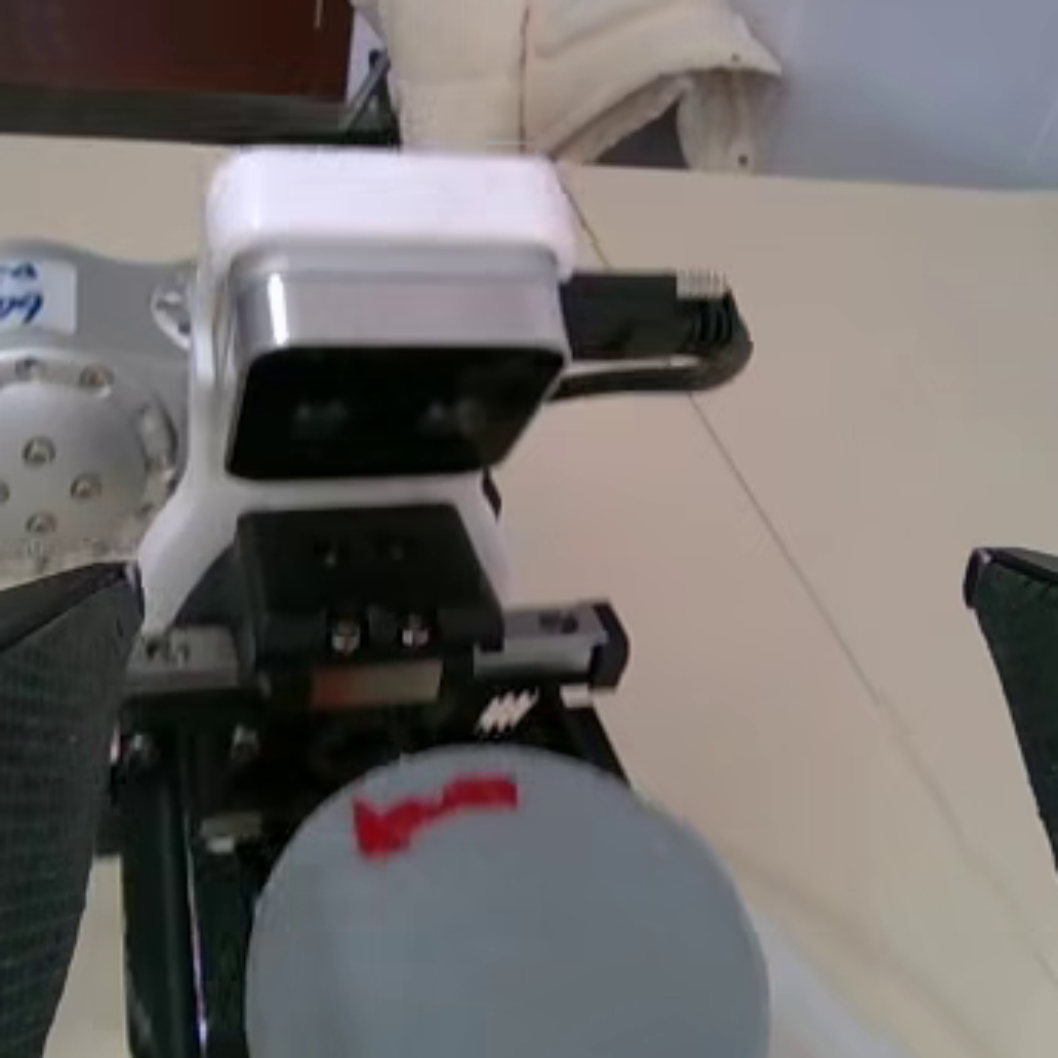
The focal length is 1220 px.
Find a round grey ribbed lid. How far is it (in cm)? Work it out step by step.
Pixel: (512, 985)
Opposite edges: (247, 985), (767, 985)
Size in the image = 767 - 247 = 520 px
True size: about 4.7 cm
Depth = focal length * true size / size in the image = 1220 * 4.7 / 520 = 11.0 cm
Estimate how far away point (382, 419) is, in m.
0.160
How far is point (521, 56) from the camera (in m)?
1.216
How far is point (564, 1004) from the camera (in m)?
0.105
